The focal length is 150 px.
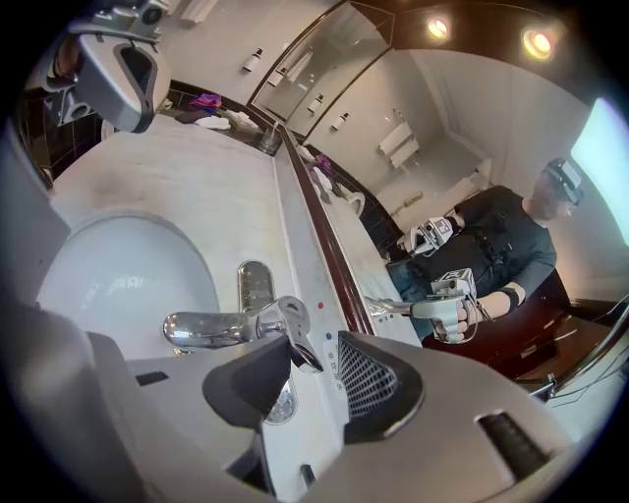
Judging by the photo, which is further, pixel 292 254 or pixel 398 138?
pixel 398 138

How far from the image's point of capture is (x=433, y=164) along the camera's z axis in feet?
4.078

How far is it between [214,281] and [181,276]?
0.057 metres

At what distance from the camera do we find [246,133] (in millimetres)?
646

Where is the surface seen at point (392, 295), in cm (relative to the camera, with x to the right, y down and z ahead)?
(34.9, 18.4, 62.0)

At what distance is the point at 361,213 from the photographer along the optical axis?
179.3 centimetres

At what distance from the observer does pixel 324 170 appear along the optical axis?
46.32 inches

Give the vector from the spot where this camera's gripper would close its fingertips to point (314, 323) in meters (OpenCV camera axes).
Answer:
(0.004, 0.073, 0.150)

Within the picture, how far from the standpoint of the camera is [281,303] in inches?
6.03

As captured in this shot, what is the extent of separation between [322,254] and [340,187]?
4.602 feet

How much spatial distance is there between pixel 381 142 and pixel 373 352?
169.4 centimetres

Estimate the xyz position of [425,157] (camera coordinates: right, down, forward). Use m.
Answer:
(1.260, -1.122, 1.304)

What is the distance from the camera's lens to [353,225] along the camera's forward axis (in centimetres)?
81.0

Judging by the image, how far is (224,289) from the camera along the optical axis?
21.9cm

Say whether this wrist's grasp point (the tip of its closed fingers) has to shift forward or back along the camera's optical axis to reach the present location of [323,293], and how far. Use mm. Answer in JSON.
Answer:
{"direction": "forward", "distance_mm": 145}

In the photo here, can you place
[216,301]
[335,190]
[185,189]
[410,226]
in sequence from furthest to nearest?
[410,226]
[335,190]
[185,189]
[216,301]

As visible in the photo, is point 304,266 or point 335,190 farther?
point 335,190

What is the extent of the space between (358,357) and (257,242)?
0.297m

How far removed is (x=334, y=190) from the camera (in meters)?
1.003

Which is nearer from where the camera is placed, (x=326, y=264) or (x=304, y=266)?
(x=326, y=264)

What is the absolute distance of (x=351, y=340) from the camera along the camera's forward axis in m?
0.092

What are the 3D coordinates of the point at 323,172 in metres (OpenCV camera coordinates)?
(0.068, -0.700, 1.167)

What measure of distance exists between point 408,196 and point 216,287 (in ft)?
6.189

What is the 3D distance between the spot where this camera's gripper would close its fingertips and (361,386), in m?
0.057

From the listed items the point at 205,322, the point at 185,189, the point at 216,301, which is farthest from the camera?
the point at 185,189

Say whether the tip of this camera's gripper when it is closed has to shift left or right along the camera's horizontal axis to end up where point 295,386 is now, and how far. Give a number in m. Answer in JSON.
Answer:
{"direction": "left", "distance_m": 0.026}

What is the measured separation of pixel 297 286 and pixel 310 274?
0.145 ft
